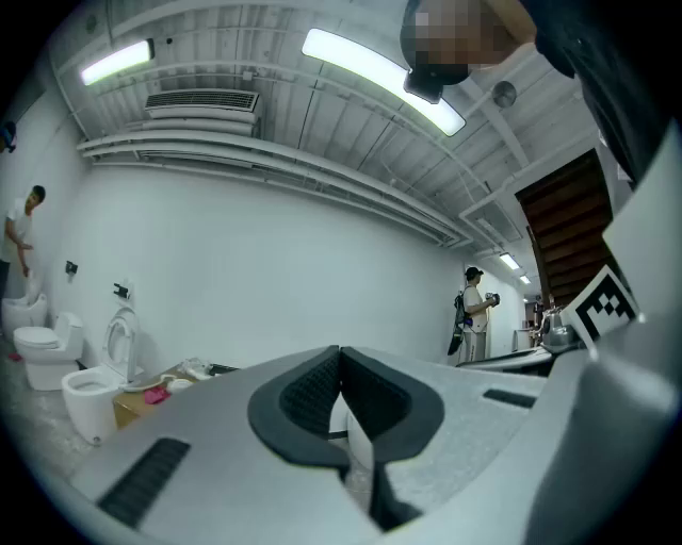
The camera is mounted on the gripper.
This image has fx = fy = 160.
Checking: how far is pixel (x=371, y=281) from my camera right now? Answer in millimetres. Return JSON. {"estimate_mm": 1841}
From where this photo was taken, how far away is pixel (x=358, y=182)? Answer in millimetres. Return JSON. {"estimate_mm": 1892}
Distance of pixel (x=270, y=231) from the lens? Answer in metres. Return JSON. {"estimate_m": 1.543}
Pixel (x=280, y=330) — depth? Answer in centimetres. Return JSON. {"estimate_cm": 132.6}
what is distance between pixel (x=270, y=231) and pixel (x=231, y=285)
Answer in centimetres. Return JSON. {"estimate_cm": 65.3}
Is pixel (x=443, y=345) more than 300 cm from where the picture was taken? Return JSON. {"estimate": false}
